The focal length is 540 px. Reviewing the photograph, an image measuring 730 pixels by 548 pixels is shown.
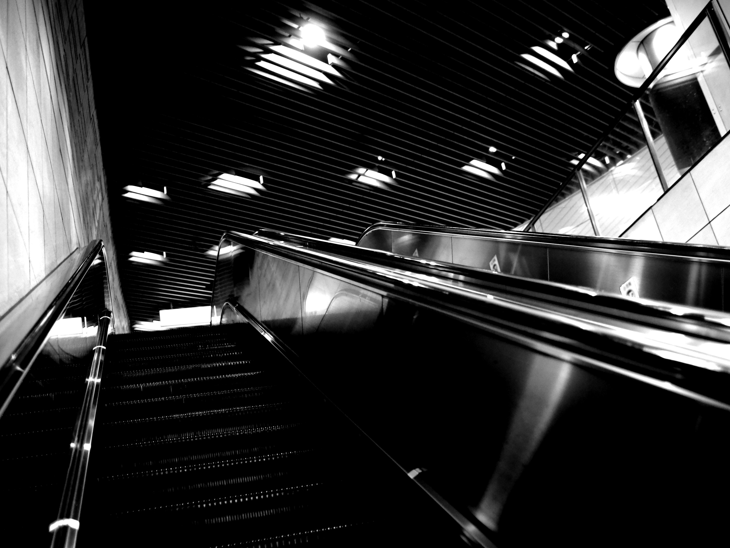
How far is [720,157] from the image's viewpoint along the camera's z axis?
5.14 m

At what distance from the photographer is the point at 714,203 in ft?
16.9

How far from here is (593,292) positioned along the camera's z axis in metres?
1.65

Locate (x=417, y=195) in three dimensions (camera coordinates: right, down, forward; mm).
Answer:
(1104, -1629, 11188)

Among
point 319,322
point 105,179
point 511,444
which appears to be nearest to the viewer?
point 511,444

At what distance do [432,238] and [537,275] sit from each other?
271 cm

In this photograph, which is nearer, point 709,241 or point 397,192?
point 709,241

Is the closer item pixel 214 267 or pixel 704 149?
pixel 704 149

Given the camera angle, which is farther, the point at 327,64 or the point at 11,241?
the point at 327,64

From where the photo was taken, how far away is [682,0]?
255 inches

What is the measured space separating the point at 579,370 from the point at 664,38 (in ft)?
25.0

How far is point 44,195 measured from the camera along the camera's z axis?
3695 millimetres

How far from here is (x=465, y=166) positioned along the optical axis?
403 inches

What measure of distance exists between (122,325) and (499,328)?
44.5ft

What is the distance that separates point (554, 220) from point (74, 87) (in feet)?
21.8

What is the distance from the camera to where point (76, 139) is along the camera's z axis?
5593 mm

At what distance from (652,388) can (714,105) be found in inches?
226

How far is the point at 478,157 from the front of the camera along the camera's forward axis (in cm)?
995

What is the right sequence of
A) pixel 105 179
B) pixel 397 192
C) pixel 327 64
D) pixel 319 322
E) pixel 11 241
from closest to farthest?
pixel 11 241, pixel 319 322, pixel 327 64, pixel 105 179, pixel 397 192

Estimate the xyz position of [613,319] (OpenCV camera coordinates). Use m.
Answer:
(0.62, 0.11, 1.32)

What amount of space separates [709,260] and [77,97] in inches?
232

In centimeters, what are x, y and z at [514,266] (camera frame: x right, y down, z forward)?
(179, -9, 634)

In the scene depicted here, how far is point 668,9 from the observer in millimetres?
6984
